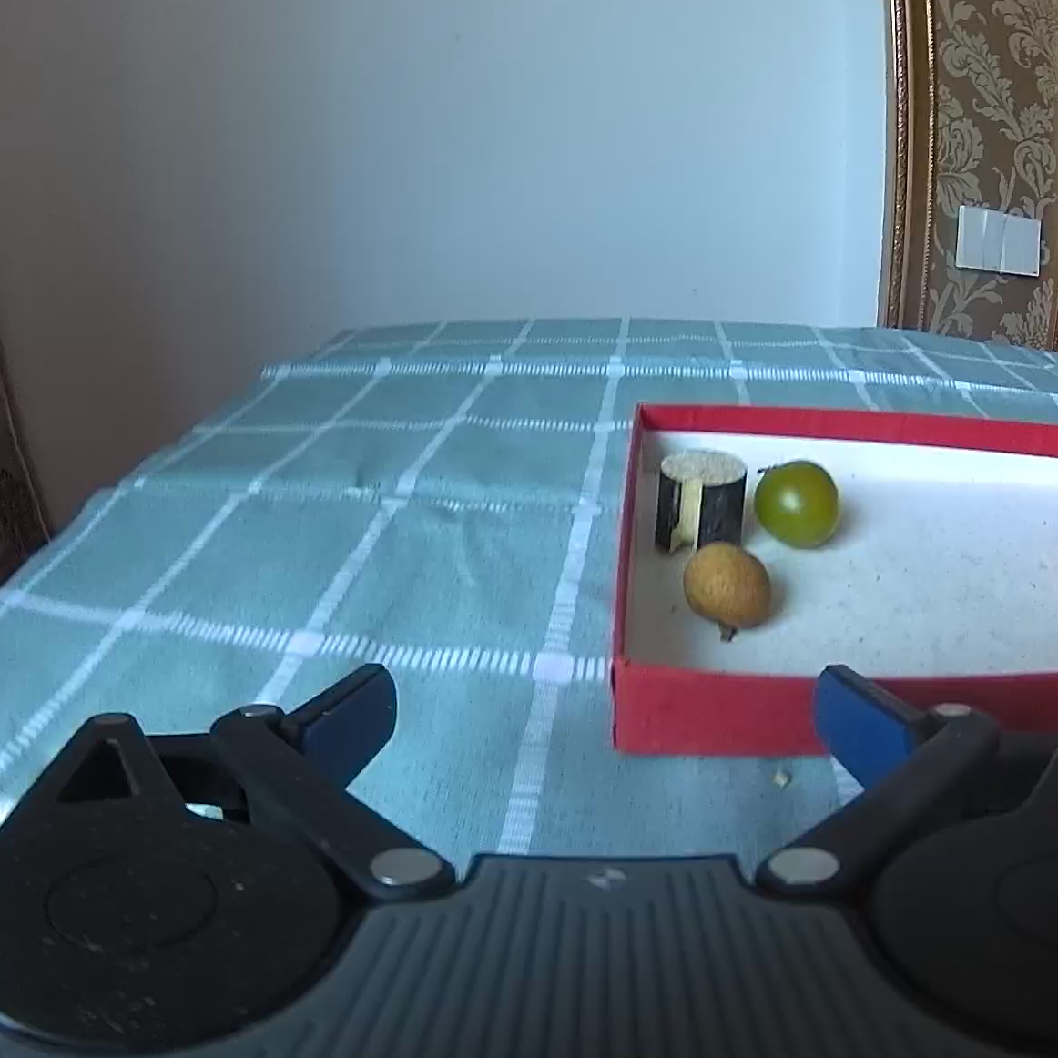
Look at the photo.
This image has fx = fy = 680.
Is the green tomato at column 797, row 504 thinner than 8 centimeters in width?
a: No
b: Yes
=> b
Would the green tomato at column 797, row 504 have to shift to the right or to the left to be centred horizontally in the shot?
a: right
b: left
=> b
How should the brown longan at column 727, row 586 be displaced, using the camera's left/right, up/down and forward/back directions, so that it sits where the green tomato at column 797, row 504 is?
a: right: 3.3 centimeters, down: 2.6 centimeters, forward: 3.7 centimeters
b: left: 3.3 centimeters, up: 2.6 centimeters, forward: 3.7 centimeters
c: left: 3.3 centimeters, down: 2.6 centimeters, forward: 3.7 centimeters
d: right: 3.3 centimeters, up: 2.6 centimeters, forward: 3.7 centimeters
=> d
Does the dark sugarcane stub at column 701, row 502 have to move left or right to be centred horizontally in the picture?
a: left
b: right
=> a
